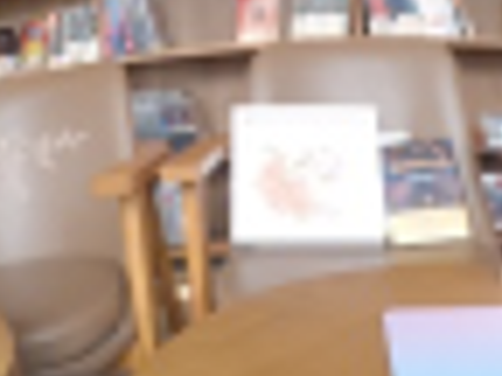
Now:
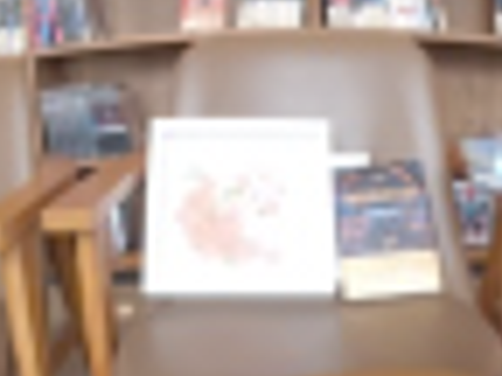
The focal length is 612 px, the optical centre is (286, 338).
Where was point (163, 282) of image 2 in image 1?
[248, 232]
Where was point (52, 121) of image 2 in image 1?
[135, 118]
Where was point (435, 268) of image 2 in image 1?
[464, 219]
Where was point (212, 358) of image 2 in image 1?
[291, 282]
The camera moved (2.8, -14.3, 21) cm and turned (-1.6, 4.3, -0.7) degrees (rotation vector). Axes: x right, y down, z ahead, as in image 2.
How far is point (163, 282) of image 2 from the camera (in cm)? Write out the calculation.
In image 1: (248, 232)
Lens distortion: small
Without the rotation = (248, 232) rotated by (1.6, -4.3, 0.7) degrees = (203, 213)
Shift in y = 213 − 282 = -69 px
Pixels from centre = 213 − 338 = -125 px
Depth = (focal length × move down − pixels from centre × move ahead) / shift = (612 × (-14.3) − (-125) × 21) / (-69) = (-8751.6 − (-2625)) / (-69) = -6126.6 / (-69) = 88.8 cm
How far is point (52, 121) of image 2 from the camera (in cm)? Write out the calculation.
In image 1: (135, 118)
Lens distortion: too large to triangulate
Depth ≈ 174.0 cm
